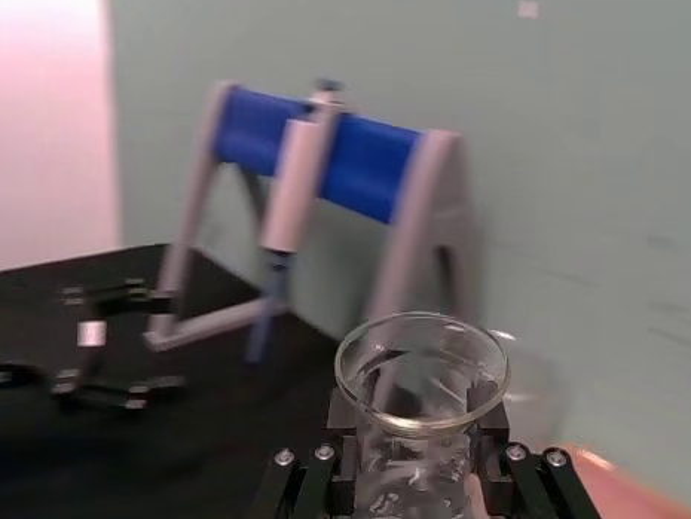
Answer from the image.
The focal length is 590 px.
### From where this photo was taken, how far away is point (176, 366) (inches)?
Roughly 23.3 inches.

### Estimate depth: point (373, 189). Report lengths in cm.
Roughly 42.2 centimeters.

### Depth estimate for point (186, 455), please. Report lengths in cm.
Roughly 47.7 centimeters.

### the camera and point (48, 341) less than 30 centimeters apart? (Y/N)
N.

